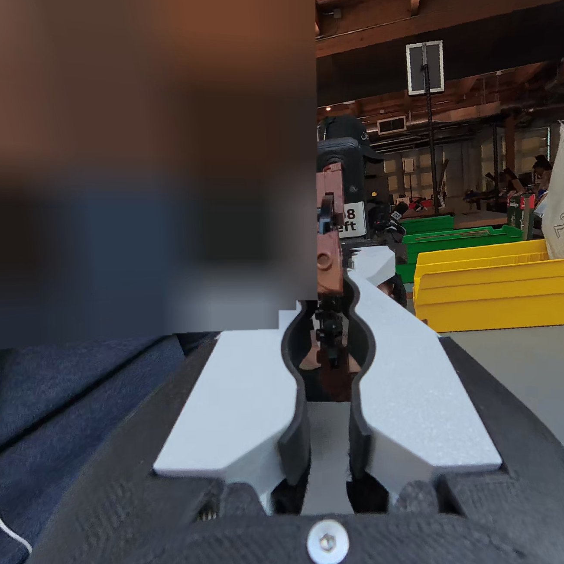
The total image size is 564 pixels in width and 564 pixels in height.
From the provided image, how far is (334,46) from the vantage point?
472.3 centimetres

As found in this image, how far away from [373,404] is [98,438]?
0.253m

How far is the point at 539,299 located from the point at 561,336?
5.9 centimetres

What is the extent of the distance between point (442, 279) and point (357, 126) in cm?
28.9

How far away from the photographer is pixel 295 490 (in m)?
0.263

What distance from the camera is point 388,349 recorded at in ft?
0.283

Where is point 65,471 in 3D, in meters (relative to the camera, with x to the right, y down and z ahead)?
(-0.132, 0.122, 0.239)

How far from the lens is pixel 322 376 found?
0.122m

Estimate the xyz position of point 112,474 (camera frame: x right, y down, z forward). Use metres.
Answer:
(-0.029, 0.035, 0.067)

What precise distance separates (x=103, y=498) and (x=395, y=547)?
49 millimetres

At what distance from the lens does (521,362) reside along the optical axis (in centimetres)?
38.2

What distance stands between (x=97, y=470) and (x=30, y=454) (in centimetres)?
20.4

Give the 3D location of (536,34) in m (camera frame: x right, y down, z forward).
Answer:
(3.130, -2.995, 3.947)

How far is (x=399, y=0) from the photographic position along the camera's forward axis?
4.374 meters

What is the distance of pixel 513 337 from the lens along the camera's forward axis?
1.482ft

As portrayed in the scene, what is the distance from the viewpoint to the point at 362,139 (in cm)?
28.6

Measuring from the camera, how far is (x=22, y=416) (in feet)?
0.728
